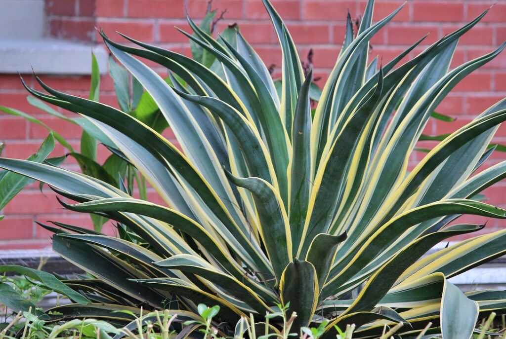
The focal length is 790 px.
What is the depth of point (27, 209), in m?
2.609
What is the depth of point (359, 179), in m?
1.391
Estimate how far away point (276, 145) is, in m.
1.358
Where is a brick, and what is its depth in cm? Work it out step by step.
Location: (63, 219)
Edge pixels: (35, 227), (90, 218)
Size in the image = √((90 − 35)² + (227 − 218)²) = 56 px
Physical size ≈ 18.5 cm
Distance = focal length × physical size ÷ size in the image = 790 × 18.5 ÷ 56 = 261.0 cm
